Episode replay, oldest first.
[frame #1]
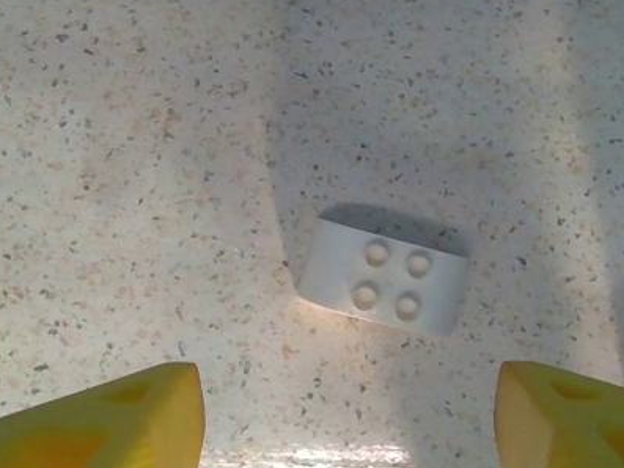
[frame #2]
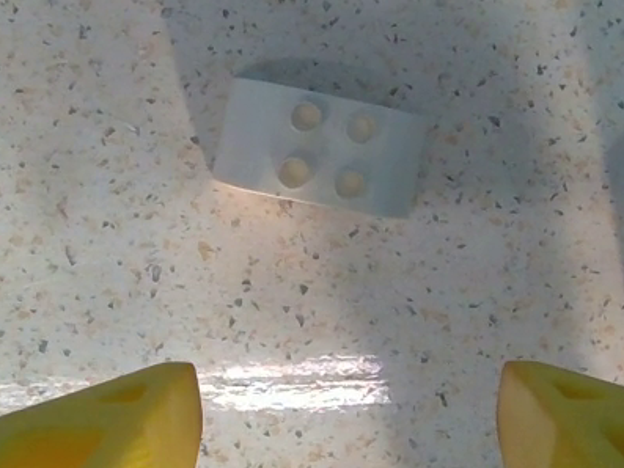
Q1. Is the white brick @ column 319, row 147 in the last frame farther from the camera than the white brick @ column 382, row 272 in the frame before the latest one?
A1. nope

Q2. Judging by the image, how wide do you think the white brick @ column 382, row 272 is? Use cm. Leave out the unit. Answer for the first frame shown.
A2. 3.1

